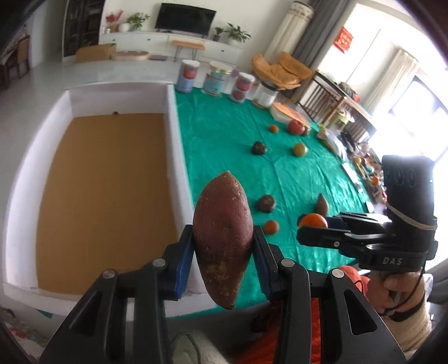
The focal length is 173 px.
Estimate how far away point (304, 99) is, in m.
2.206
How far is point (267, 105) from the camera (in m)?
0.656
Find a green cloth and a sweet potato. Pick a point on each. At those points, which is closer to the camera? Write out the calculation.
Green cloth: at (224, 140), depth: about 46.8 cm
Sweet potato: at (224, 238), depth: about 9.5 cm
Depths: 9.5 < 46.8
Answer: sweet potato
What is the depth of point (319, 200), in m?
0.434
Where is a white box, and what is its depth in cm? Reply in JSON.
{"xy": [175, 157], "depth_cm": 25.3}
